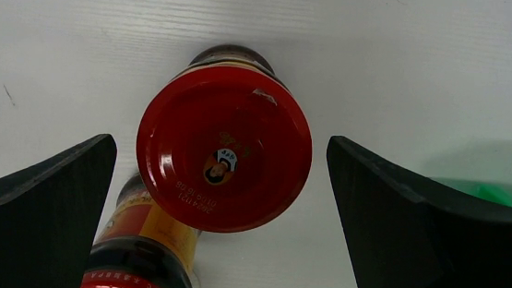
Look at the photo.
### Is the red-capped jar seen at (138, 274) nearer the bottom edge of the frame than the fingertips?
yes

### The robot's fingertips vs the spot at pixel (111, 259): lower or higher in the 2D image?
higher

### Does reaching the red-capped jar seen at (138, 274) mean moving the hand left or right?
left

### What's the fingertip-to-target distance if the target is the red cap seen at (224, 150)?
2.0 cm

